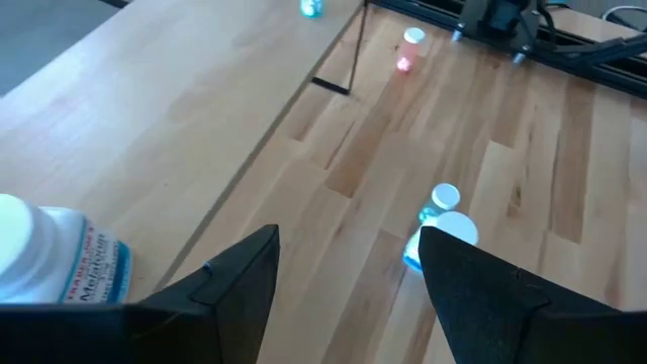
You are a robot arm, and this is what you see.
The hand-frame displacement from the fingertips to the white bottle seen at (x=64, y=259) is 12.0 centimetres left, 2.0 centimetres down and 2.0 centimetres forward.
To line the gripper up with the pink bottle seen at (x=414, y=34), it should move 11.3 centimetres right and 9.7 centimetres up.
The approach-axis offset between the TCP and the smaller bottle seen at (x=443, y=201) is 20.7 centimetres.
The pink bottle seen at (x=414, y=34) lies ahead of the gripper tips, along the gripper axis, by 40.6 centimetres.
To grasp the smaller bottle seen at (x=443, y=201), the jaws have to slide right.
